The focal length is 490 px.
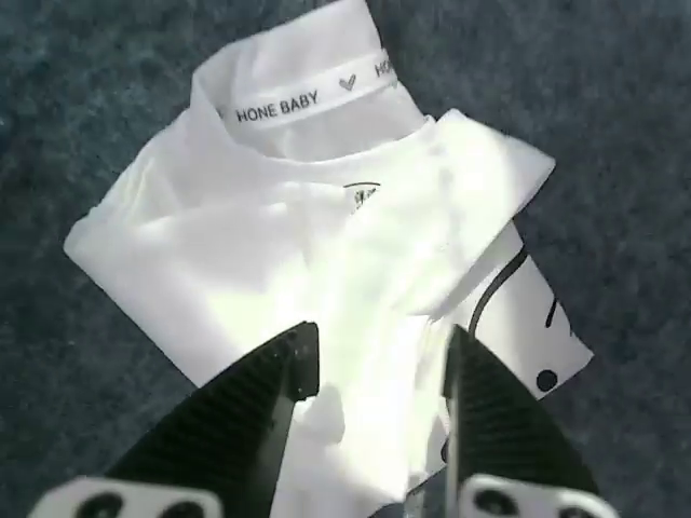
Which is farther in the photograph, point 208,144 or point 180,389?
point 180,389

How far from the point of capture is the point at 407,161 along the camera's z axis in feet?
0.557

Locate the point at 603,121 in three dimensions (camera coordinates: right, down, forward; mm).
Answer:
(96, -54, 190)

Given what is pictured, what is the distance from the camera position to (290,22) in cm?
16.7

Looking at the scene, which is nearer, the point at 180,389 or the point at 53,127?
the point at 53,127

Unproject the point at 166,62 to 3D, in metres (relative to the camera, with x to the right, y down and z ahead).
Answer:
(-0.066, -0.069, 0.171)

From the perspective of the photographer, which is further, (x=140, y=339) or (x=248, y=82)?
(x=140, y=339)

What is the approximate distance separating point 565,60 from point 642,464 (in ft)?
0.617

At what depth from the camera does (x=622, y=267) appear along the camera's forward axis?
20.6cm

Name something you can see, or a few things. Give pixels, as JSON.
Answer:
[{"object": "white shirt", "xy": [313, 228]}]

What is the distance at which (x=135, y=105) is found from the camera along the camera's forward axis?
0.174 metres

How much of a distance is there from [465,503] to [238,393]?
2.04 inches

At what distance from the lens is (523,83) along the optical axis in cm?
18.4

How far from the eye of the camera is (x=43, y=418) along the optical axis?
0.659ft

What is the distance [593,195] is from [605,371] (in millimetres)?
80

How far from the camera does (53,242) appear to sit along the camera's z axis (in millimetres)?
183

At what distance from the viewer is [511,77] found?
183 mm

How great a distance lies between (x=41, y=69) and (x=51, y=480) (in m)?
0.167
